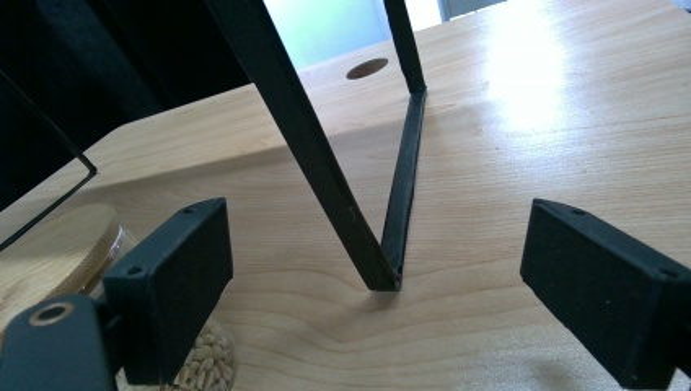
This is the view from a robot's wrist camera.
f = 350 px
* **the point at (396, 132)-the jar located at (57, 251) closer to camera:** The jar located at (57, 251)
* **estimated 3D distance, the jar located at (57, 251) to the point at (638, 171):** 23 centimetres
* **the point at (638, 171) distance from lens:** 16 centimetres
* **viewer distance to the point at (46, 295):** 9 centimetres
* **the point at (253, 35) camera depth:** 9 centimetres
* **spatial distance the point at (523, 67) to the point at (396, 132):** 11 centimetres
* **proximity winner the point at (272, 85) vs the point at (523, 67):** The point at (272, 85)
